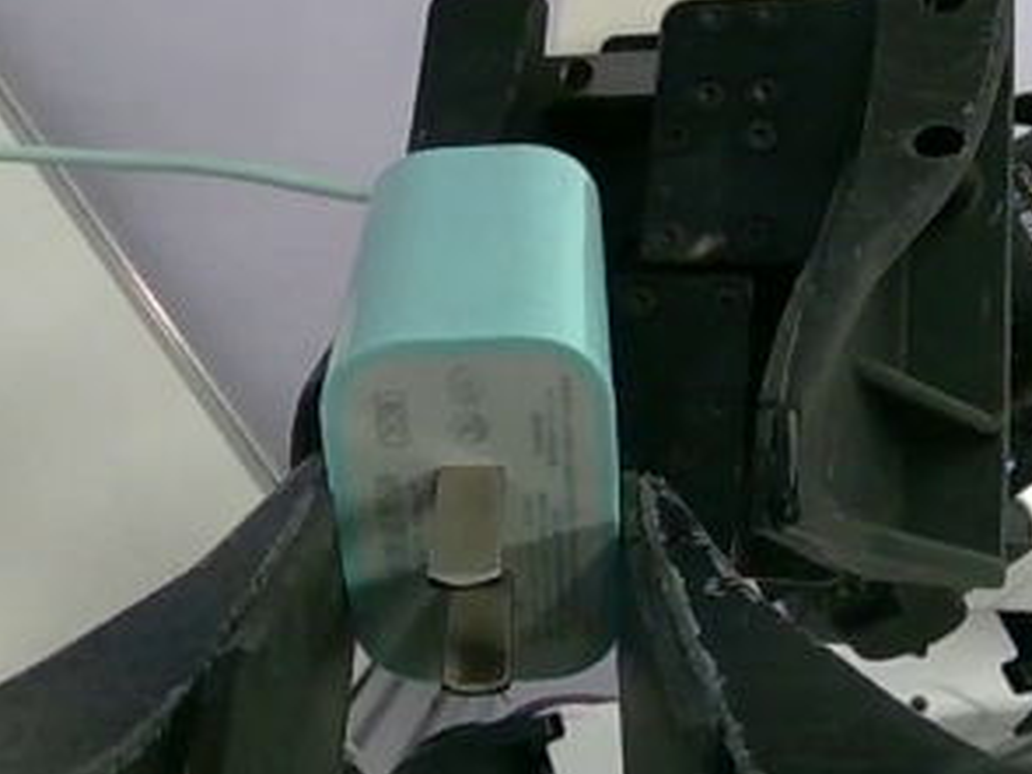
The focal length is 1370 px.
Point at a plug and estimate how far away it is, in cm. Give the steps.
Pixel: (467, 365)
Opposite edges: (324, 430), (614, 409)
Apparent span = √((614 − 324)² + (430 − 409)²) = 291 px
Actual span ≈ 2.7 cm
Distance = focal length × actual span ÷ apparent span = 1370 × 2.7 ÷ 291 = 12.7 cm
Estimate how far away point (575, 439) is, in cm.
12.8
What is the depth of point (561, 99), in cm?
25.4
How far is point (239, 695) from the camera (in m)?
0.084
